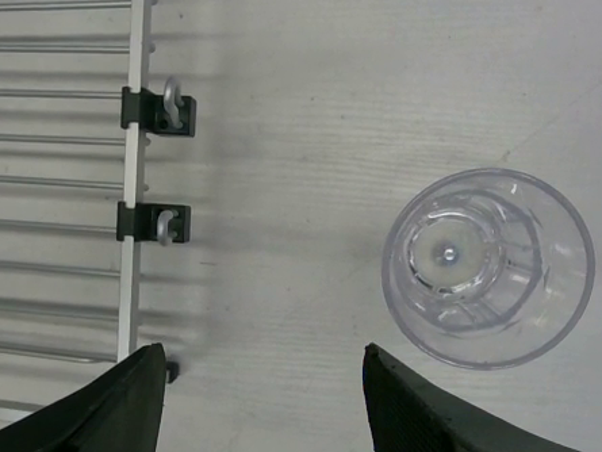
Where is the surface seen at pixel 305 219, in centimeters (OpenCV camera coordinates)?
(0.2, -0.3, 31.8)

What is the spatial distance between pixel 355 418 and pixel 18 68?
0.995 feet

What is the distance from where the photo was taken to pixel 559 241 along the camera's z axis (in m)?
0.30

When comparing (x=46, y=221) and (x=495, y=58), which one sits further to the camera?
(x=46, y=221)

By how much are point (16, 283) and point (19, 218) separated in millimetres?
43

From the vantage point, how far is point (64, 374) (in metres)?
0.34

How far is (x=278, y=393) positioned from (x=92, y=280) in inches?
5.43

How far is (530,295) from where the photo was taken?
1.010ft

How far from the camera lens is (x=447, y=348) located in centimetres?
31.4

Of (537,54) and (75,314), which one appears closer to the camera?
(537,54)

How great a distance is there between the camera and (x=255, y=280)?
0.32 m

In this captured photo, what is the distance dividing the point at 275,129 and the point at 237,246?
2.88 inches

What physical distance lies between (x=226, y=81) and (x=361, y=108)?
8.1 centimetres

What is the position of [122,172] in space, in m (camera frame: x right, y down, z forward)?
(-0.111, -0.033, 0.327)

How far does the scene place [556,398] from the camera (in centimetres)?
30.8

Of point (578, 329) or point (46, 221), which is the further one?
point (46, 221)

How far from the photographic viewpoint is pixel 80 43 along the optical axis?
0.33 metres

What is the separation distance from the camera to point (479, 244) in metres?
0.31

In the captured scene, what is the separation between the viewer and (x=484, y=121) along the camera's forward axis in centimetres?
30.8

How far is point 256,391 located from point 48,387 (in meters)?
0.14

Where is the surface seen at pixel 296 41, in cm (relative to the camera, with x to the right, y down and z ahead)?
(-0.3, -10.5, 31.5)
